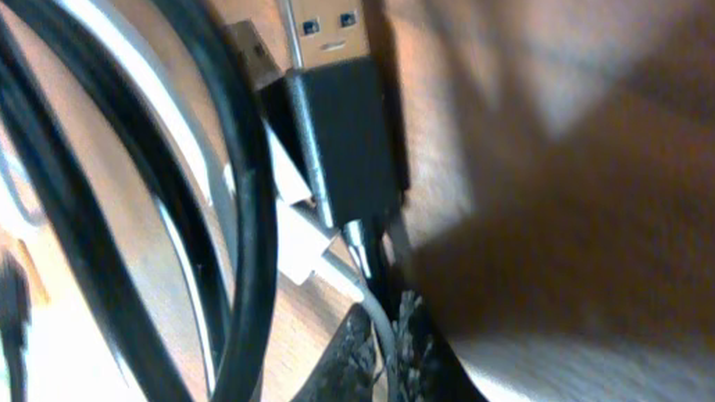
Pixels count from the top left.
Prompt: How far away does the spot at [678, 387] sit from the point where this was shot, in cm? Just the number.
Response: 5.9

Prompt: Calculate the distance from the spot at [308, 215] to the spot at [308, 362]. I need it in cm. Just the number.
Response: 7.1

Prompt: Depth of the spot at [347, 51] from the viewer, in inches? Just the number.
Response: 2.7

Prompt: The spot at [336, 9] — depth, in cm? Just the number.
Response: 6.7

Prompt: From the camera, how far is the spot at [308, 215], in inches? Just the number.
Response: 3.4

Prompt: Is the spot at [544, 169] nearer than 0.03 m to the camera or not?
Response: No

